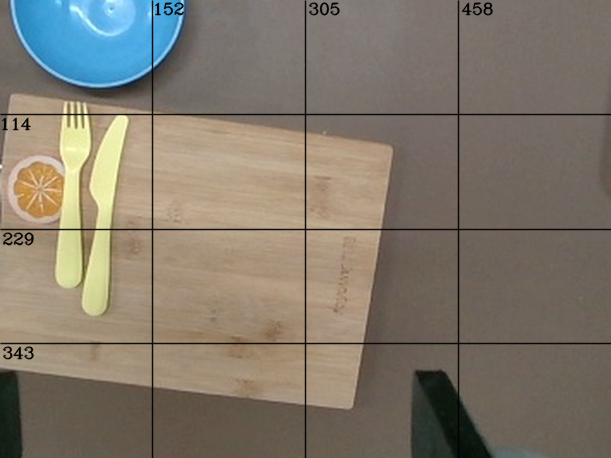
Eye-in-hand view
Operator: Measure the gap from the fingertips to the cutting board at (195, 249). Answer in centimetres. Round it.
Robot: Approximately 41 cm.
